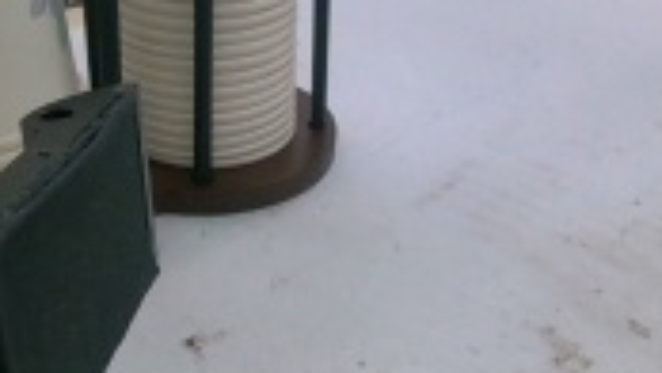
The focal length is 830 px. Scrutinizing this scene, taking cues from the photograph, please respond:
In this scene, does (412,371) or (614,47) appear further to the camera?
(614,47)

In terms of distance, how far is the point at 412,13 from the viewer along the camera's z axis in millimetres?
522

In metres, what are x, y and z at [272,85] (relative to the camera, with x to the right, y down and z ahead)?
(-0.022, -0.039, 0.319)

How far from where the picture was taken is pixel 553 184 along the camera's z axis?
352mm

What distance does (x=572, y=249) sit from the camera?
312mm

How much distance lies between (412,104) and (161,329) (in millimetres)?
194

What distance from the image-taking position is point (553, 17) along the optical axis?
53.7 cm

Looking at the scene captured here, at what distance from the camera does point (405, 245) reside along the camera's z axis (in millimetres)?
308

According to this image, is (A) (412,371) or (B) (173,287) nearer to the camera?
(A) (412,371)

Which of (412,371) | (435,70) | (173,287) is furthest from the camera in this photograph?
(435,70)

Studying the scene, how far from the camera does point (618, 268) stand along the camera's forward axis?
0.303 meters

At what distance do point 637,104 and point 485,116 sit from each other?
9.0cm

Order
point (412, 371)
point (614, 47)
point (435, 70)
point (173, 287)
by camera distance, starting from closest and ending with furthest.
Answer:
1. point (412, 371)
2. point (173, 287)
3. point (435, 70)
4. point (614, 47)

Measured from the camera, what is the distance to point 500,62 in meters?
0.463

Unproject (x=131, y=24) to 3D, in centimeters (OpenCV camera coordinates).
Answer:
(-7.1, -5.8, 29.8)

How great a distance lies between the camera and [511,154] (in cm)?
37.4

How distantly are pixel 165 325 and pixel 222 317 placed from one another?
1.8cm

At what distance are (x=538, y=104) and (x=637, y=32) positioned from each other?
152 mm

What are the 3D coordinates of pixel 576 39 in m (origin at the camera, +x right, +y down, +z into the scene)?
(0.154, -0.092, 0.502)

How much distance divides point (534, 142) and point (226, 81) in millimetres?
155

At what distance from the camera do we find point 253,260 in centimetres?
29.6

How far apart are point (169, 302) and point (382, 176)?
0.372 feet

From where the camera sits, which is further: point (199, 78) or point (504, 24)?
point (504, 24)
